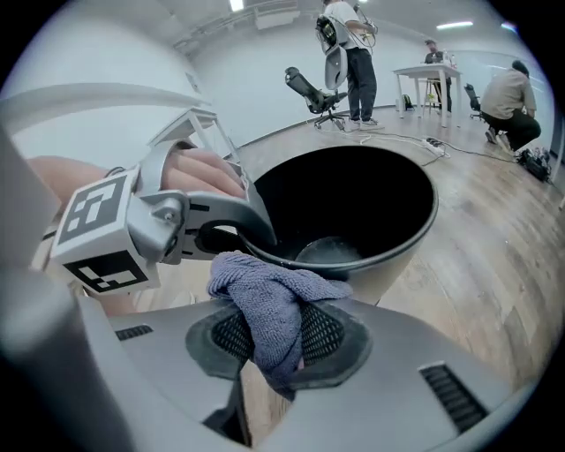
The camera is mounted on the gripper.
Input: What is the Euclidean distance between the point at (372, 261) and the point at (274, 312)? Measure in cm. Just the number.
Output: 7.4
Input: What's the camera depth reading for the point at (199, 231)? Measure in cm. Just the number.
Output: 11.0
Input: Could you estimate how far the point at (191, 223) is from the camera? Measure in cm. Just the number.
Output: 9.7
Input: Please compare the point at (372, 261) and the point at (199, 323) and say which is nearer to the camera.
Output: point at (199, 323)
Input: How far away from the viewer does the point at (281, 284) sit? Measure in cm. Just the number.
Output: 8.0
